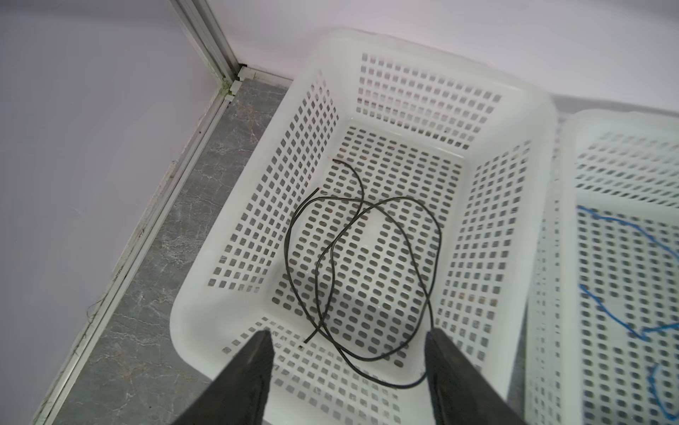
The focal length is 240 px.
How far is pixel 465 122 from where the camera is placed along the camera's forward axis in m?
0.294

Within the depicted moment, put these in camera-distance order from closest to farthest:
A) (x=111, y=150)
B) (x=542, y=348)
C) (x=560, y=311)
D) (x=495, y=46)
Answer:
(x=560, y=311)
(x=542, y=348)
(x=495, y=46)
(x=111, y=150)

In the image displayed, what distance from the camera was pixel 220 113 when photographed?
0.395 m

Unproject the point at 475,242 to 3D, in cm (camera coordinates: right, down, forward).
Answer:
(13.8, 3.3, 25.1)

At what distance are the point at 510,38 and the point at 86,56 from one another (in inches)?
17.85

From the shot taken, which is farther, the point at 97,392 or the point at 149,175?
the point at 149,175

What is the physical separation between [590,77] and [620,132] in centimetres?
6.1

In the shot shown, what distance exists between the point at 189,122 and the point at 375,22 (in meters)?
0.334

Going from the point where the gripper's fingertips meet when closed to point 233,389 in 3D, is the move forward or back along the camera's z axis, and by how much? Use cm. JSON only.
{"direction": "back", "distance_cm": 2.9}

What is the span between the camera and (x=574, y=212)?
0.204 metres

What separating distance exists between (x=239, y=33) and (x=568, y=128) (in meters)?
0.437

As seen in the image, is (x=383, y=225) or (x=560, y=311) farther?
(x=383, y=225)

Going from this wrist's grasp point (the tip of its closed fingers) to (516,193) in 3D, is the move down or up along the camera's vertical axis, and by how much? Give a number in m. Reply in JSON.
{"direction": "up", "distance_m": 0.065}

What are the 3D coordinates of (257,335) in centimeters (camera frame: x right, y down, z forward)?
(-3.1, 4.3, 8.7)

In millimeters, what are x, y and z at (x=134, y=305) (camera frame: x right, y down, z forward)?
(-269, 116, 306)

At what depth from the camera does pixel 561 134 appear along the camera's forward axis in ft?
0.747

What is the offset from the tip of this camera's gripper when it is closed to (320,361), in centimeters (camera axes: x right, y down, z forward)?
(-2.3, 9.0, 14.3)

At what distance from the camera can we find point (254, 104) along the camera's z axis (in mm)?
384

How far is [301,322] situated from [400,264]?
0.134 metres

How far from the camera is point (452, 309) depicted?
0.243 meters

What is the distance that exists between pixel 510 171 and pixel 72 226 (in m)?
0.512

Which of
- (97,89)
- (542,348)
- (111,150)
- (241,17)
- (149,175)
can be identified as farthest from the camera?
(149,175)

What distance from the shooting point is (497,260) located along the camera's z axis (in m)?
0.212

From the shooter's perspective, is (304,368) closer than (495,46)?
Yes

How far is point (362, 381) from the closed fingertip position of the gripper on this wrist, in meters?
0.176

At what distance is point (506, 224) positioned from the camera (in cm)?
21.9

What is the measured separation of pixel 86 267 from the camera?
0.326 m
